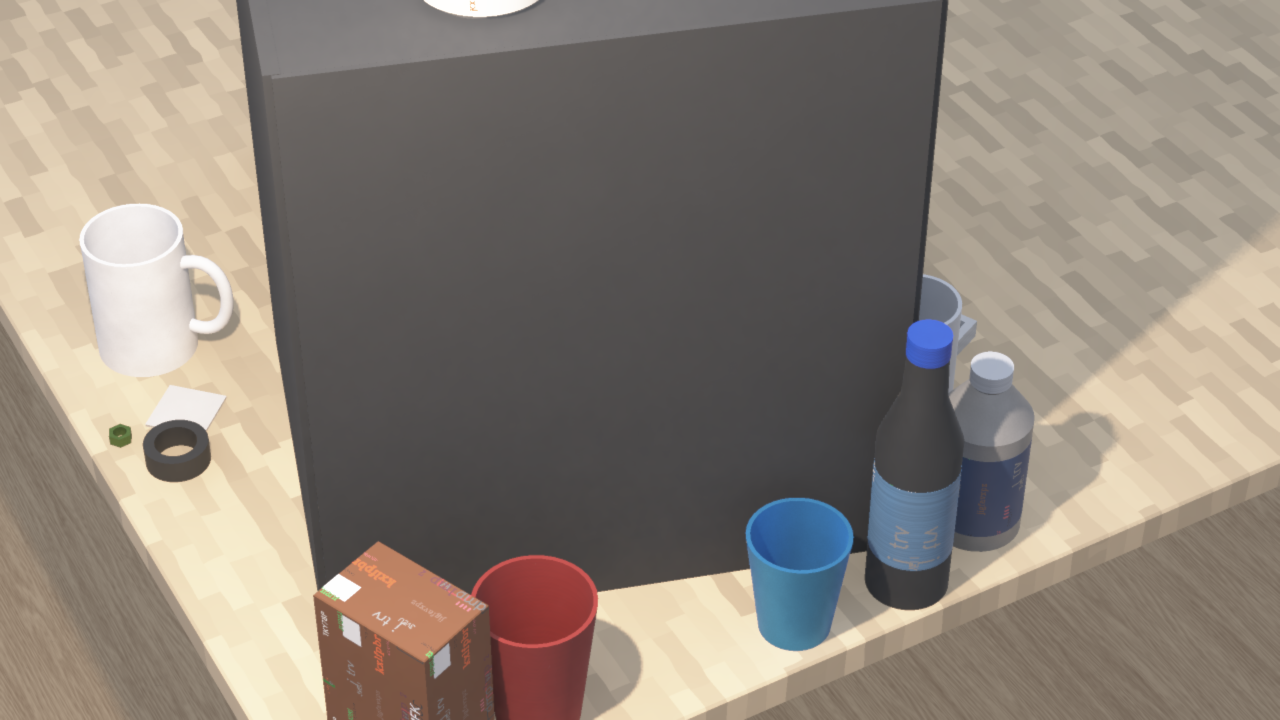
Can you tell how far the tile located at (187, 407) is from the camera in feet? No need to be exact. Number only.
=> 7
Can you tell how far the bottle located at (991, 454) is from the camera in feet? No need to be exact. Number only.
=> 6
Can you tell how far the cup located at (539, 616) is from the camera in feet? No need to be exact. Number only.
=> 6
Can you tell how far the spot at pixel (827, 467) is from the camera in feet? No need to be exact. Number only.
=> 6
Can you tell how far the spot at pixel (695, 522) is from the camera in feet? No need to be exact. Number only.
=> 6
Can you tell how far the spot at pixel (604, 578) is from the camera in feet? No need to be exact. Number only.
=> 6
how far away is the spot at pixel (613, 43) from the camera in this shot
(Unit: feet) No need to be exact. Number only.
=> 5
